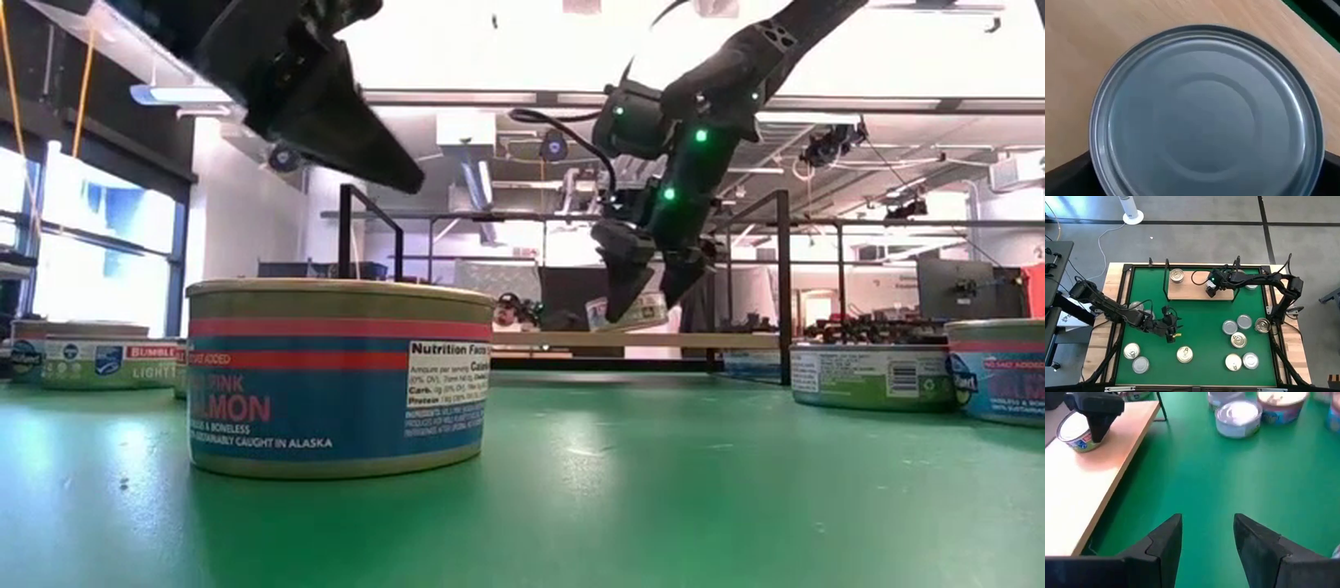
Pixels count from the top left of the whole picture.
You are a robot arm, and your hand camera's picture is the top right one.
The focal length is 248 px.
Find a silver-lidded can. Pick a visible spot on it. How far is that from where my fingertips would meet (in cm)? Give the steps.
Where the fingertips would meet: pixel (1203, 154), depth ≈ 10.9 cm
Silver-lidded can: pixel (1205, 130), depth ≈ 9.0 cm
Forward = object depth − fingertip depth = 9.0 − 10.9 = -1.9 cm
Right of the fingertips ≈ -0.1 cm
Down from the fingertips ≈ -1.2 cm
Straight-line distance = √(forward² + right² + down²) = √((-1.9)² + (-0.1)² + (-1.2)²) = 2.2 cm
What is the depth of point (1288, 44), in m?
0.147
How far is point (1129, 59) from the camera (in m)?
0.095
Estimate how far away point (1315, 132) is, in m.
0.088
